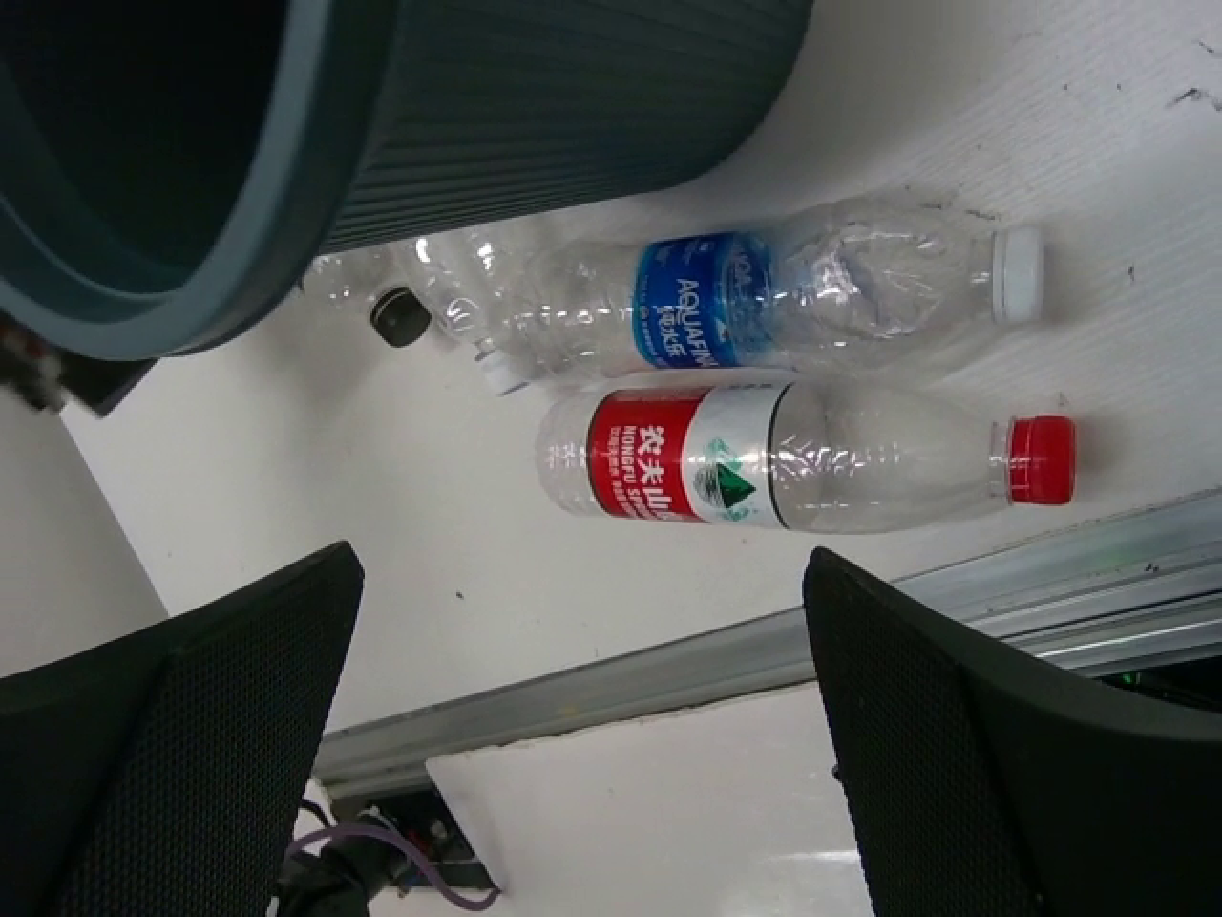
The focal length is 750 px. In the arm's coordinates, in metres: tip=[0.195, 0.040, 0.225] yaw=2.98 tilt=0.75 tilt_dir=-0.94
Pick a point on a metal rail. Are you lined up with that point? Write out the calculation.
Metal rail: pixel (764, 650)
Where the gripper would land if lowered straight down: (876, 355)
Error right in the image ≈ -0.038 m
Error up in the image ≈ -0.168 m
Image right, in the arm's axes = (cos(yaw), sin(yaw)) = (cos(2.98), sin(2.98)) = (-0.987, 0.161)
Image up, in the arm's axes = (-sin(yaw), cos(yaw)) = (-0.161, -0.987)
Move = error right × image right + error up × image up = -0.038 × (-0.987, 0.161) + (-0.168) × (-0.161, -0.987) = (0.065, 0.160) m
Target = tip + move = (0.195, 0.040) + (0.065, 0.160) = (0.260, 0.200) m
Length of the move = √(0.065² + 0.160²) = 0.173 m
Lined up (within 0.02 m)? 0.173 ≥ 0.02, so no
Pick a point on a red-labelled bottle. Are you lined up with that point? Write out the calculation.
Red-labelled bottle: pixel (764, 459)
Where the gripper would land if lowered straight down: (876, 355)
Error right in the image ≈ -0.024 m
Error up in the image ≈ -0.035 m
Image right, in the arm's axes = (cos(yaw), sin(yaw)) = (cos(2.98), sin(2.98)) = (-0.987, 0.161)
Image up, in the arm's axes = (-sin(yaw), cos(yaw)) = (-0.161, -0.987)
Move = error right × image right + error up × image up = -0.024 × (-0.987, 0.161) + (-0.035) × (-0.161, -0.987) = (0.029, 0.031) m
Target = tip + move = (0.195, 0.040) + (0.029, 0.031) = (0.224, 0.071) m
Length of the move = √(0.029² + 0.031²) = 0.042 m
Lined up (within 0.02 m)? 0.042 ≥ 0.02, so no
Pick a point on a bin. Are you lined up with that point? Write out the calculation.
Bin: pixel (573, 96)
Where the gripper would land if lowered straight down: (876, 355)
Error right in the image ≈ -0.042 m
Error up in the image ≈ 0.087 m
Image right, in the arm's axes = (cos(yaw), sin(yaw)) = (cos(2.98), sin(2.98)) = (-0.987, 0.161)
Image up, in the arm's axes = (-sin(yaw), cos(yaw)) = (-0.161, -0.987)
Move = error right × image right + error up × image up = -0.042 × (-0.987, 0.161) + 0.087 × (-0.161, -0.987) = (0.027, -0.093) m
Target = tip + move = (0.195, 0.040) + (0.027, -0.093) = (0.222, -0.053) m
Length of the move = √(0.027² + (-0.093)²) = 0.097 m
Lined up (within 0.02 m)? 0.097 ≥ 0.02, so no
